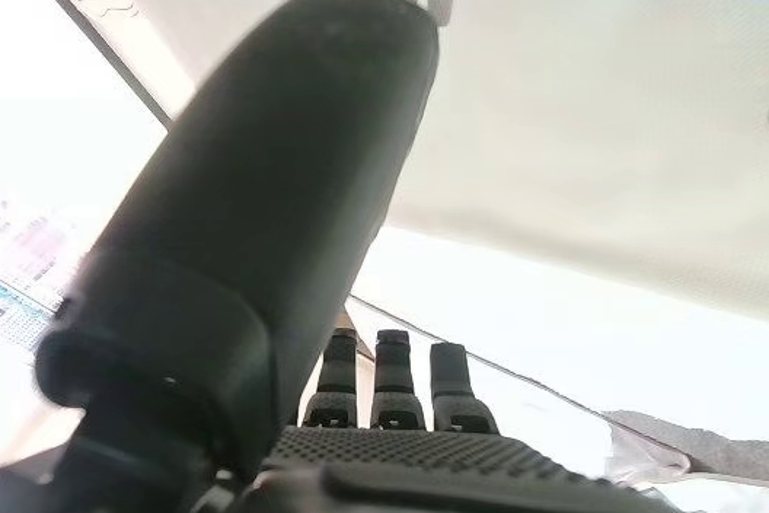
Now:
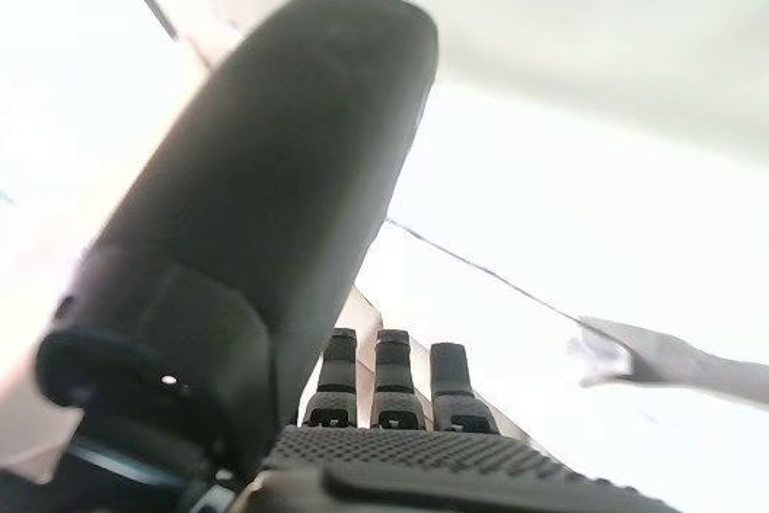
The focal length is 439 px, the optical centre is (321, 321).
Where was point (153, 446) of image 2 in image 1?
on the gripper
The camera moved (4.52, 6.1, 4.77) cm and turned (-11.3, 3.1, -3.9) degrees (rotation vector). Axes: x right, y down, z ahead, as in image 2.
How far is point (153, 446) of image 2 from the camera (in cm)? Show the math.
Same point in image 1: it moves with the camera, so can't triangulate
Estimated depth: about 5.0 cm
